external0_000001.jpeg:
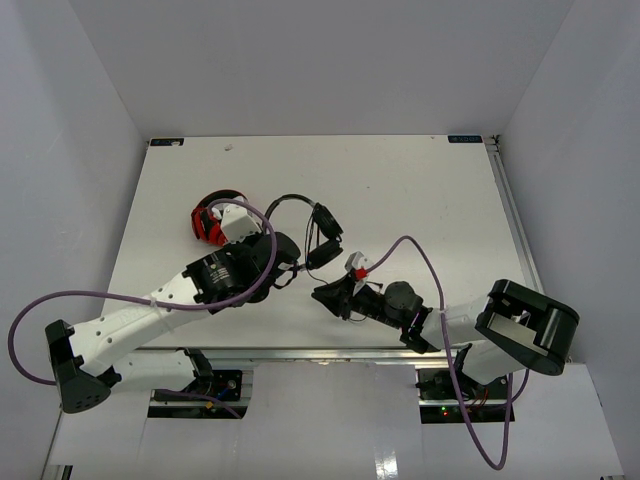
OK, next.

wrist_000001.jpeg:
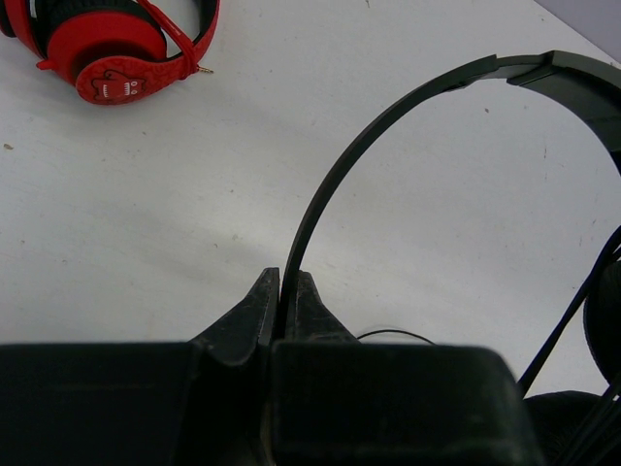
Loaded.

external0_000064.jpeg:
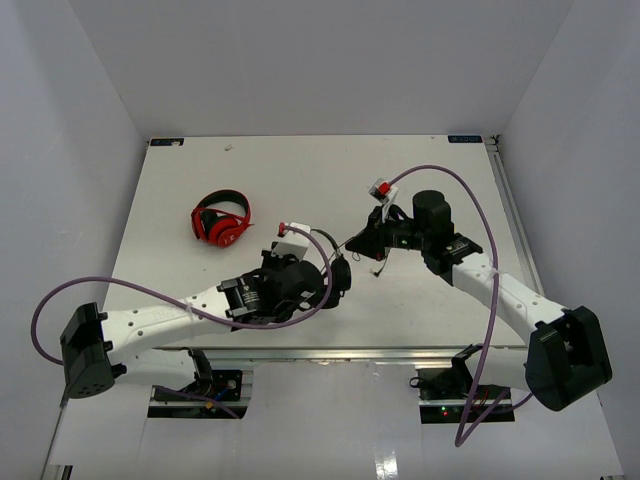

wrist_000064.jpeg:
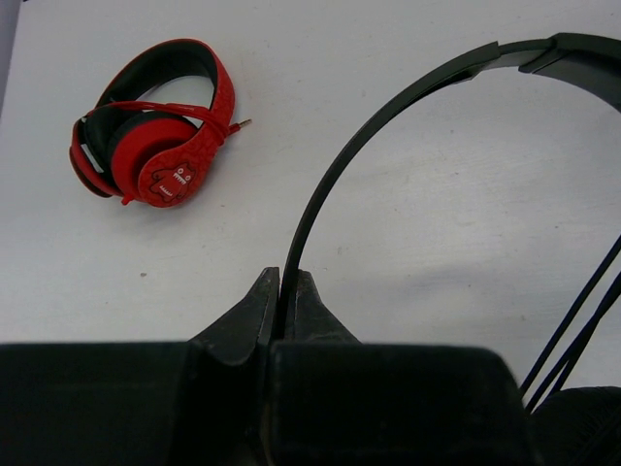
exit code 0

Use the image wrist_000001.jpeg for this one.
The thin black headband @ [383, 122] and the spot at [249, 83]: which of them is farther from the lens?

the spot at [249, 83]

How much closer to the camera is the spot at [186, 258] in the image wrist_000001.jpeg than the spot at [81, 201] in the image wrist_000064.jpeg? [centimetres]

8.2 cm

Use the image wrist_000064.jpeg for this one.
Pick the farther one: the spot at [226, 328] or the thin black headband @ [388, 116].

the thin black headband @ [388, 116]

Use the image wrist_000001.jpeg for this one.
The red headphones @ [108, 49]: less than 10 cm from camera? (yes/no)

no

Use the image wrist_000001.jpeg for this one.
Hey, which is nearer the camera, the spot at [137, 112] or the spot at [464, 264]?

the spot at [137, 112]

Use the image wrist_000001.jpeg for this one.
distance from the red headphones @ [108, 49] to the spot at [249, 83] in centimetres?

roughly 14.6 cm

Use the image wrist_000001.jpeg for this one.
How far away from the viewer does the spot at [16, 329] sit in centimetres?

roughly 29.8 cm

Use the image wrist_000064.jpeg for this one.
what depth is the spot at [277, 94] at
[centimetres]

roughly 38.7 cm

